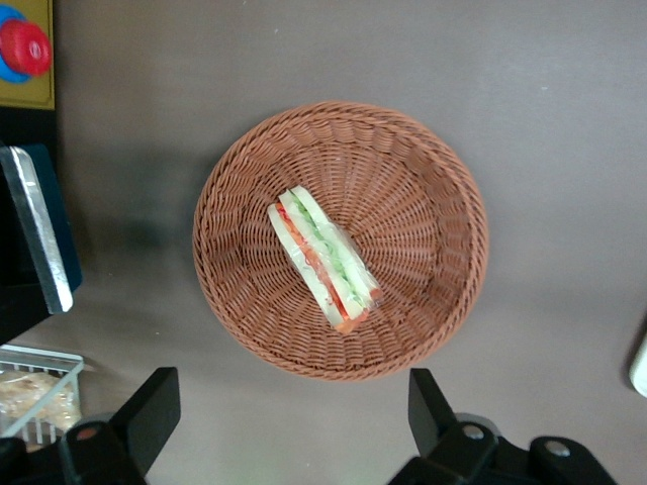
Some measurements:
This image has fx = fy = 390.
(1) For my lab report, what is the width of the whole basket (centimetres)? Number only.
Solution: 29.0
(2) Please report the distance between the lens and the whole basket. Measure in centimetres. Number only.
Solution: 40.2
(3) Tell me the distance from the viewpoint to the sandwich. Measure in centimetres. Number only.
Solution: 35.4
